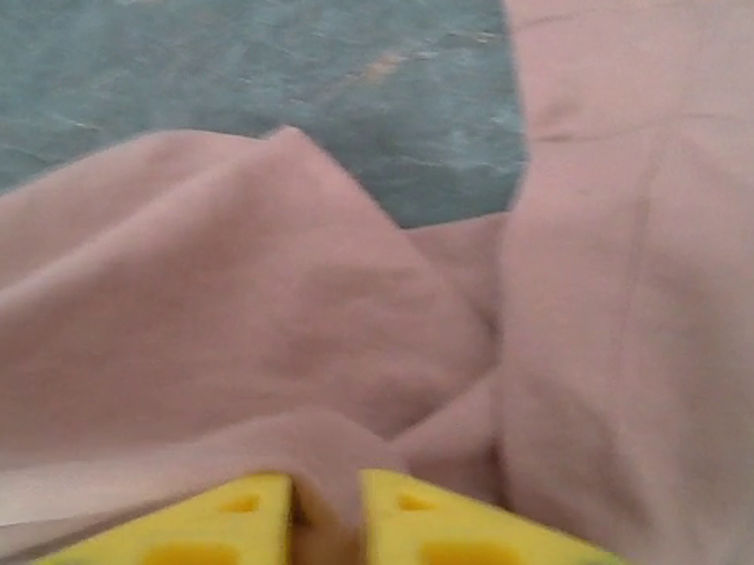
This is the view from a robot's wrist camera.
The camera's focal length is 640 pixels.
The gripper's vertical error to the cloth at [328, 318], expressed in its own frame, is 1.7 inches down.
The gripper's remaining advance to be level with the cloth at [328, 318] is 4.8 inches.
